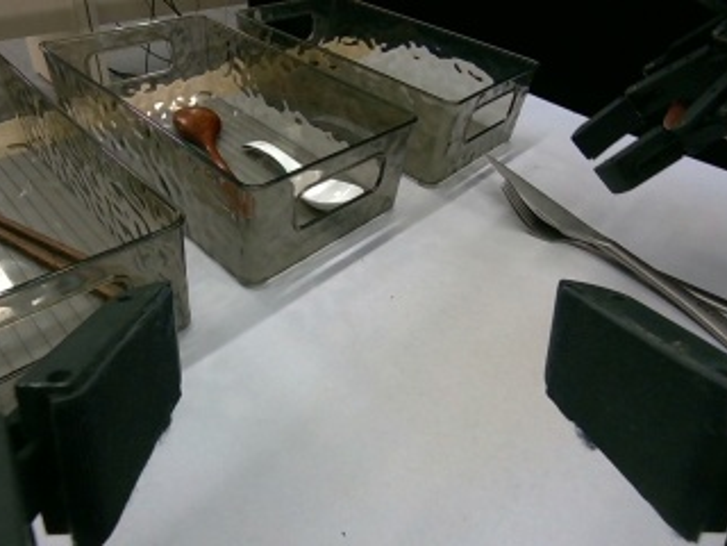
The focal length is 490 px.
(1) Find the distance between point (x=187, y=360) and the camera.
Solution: 10.2 in
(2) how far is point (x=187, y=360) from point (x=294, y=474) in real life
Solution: 3.4 in
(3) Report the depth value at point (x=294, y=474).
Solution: 8.9 in
